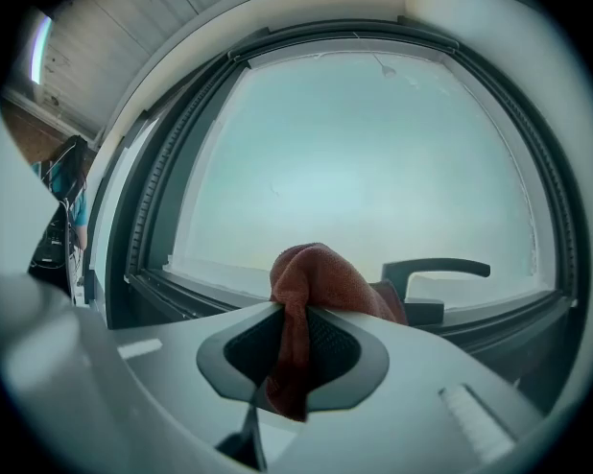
Input: Estimate depth: the surface at 321,352. Use a full sentence.
Output: Measured from the camera, the surface at 321,352 is 7.5 centimetres away.
Input: Estimate depth: the surface at 251,204. Use a full sentence.
Output: Measured from the camera, the surface at 251,204 is 21.7 centimetres away.
Input: Estimate depth: the surface at 354,201. Use a full sentence.
Output: Measured from the camera, the surface at 354,201 is 17.8 centimetres away.
Input: Estimate depth: the surface at 190,237. Use a full sentence.
Output: Measured from the camera, the surface at 190,237 is 24.3 centimetres away.
Input: Estimate depth: the surface at 337,122. Use a full sentence.
Output: Measured from the camera, the surface at 337,122 is 20.9 centimetres away.
Input: Estimate depth: the surface at 343,233. Use a full sentence.
Output: Measured from the camera, the surface at 343,233 is 17.4 centimetres away.
